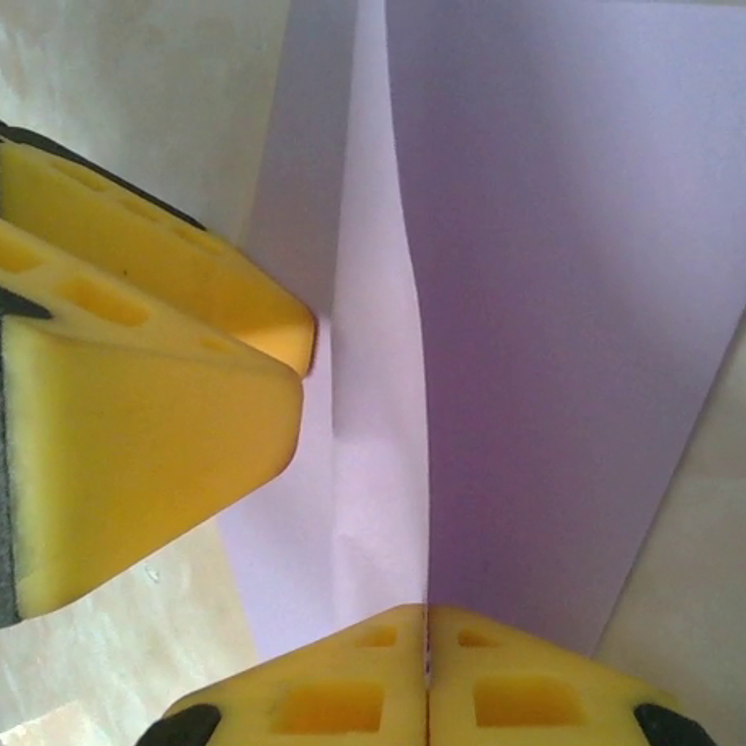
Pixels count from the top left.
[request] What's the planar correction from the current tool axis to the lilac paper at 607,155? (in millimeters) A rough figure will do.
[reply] right 24 mm / up 64 mm
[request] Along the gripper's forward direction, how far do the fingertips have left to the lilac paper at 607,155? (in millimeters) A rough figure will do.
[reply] 22 mm
